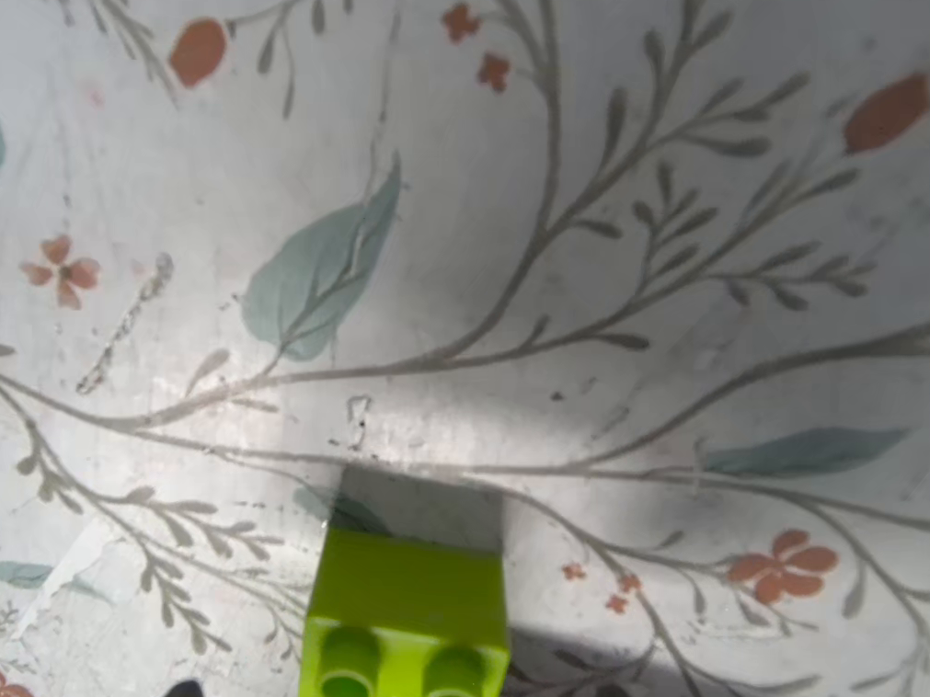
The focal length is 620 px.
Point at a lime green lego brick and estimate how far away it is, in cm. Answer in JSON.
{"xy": [407, 655], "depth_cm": 9.5}
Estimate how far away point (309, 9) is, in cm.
7.5
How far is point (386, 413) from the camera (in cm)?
9.9
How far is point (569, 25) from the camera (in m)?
0.07
